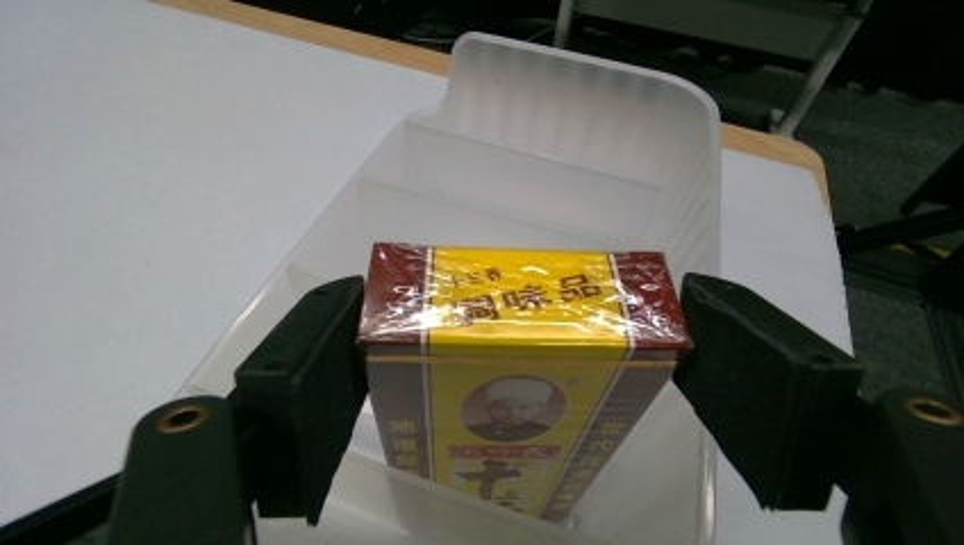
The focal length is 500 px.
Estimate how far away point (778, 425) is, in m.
0.068
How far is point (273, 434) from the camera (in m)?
0.064
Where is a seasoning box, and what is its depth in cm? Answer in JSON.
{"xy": [524, 344], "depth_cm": 7.7}
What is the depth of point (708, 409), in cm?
8.2
